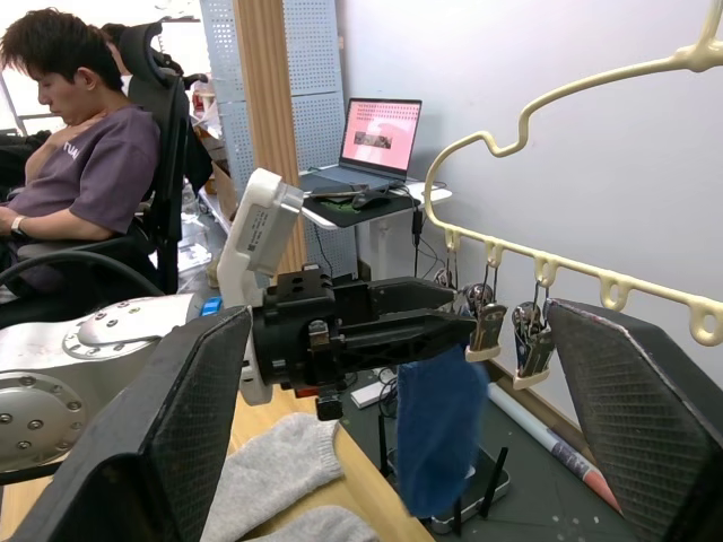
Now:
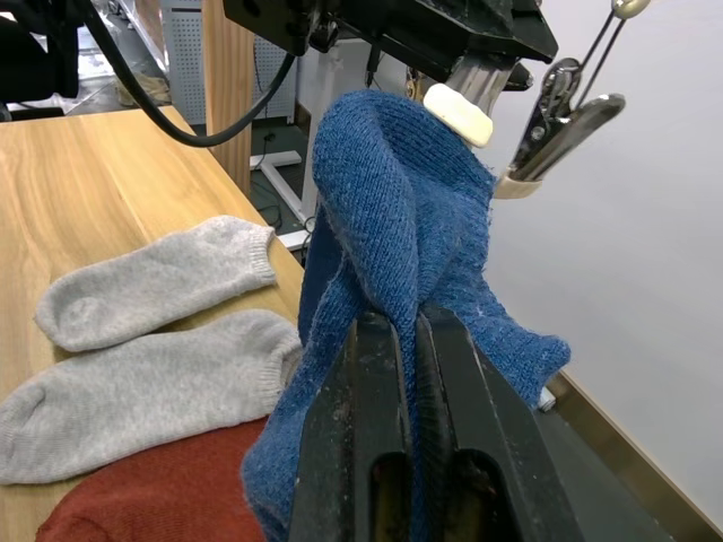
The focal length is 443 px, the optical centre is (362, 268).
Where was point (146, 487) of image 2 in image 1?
out of view
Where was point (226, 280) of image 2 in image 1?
[300, 478]
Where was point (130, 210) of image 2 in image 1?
hidden
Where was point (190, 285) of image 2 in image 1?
[269, 486]
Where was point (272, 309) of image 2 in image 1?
[341, 504]
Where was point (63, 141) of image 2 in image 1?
hidden
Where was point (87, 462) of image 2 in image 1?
out of view
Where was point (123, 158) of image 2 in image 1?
hidden
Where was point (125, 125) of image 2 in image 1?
hidden
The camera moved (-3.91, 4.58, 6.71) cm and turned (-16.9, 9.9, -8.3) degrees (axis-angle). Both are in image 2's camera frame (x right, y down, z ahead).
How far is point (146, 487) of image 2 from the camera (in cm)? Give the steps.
Same point in image 1: out of view, so can't triangulate
Depth ≈ 24.1 cm
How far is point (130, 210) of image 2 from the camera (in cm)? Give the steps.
Same point in image 1: hidden, so can't triangulate
Depth ≈ 41.1 cm
